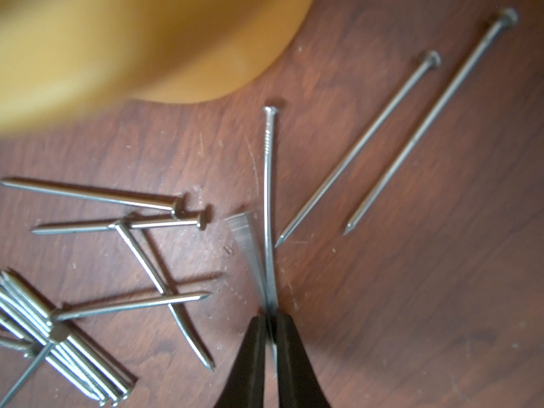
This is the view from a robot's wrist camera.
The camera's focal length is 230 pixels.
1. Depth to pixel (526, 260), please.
~0.083 meters.
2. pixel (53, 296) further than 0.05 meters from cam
Yes.
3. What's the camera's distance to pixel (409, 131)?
~0.074 meters.
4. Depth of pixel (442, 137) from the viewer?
~0.074 meters.
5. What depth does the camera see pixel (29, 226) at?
~0.090 meters.
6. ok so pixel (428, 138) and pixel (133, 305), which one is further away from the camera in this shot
Pixel (133, 305).
